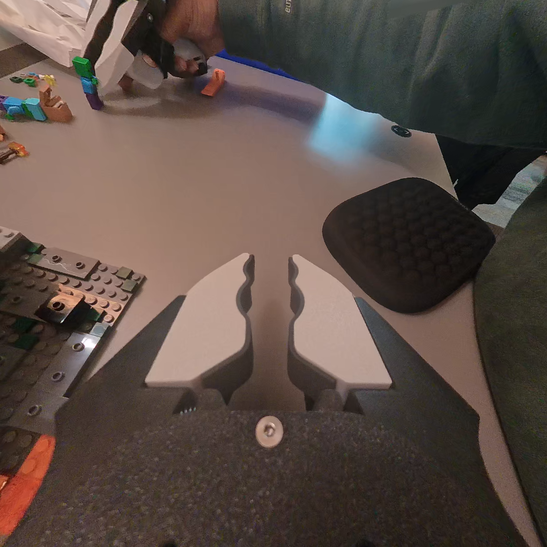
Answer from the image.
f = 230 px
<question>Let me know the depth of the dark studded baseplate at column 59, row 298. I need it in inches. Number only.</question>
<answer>5.3</answer>
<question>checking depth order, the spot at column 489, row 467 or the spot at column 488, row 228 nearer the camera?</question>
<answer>spot at column 489, row 467</answer>
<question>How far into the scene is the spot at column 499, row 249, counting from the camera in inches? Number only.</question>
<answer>8.3</answer>
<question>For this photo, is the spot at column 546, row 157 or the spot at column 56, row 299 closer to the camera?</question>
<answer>spot at column 56, row 299</answer>
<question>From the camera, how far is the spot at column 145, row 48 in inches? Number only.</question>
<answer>9.7</answer>
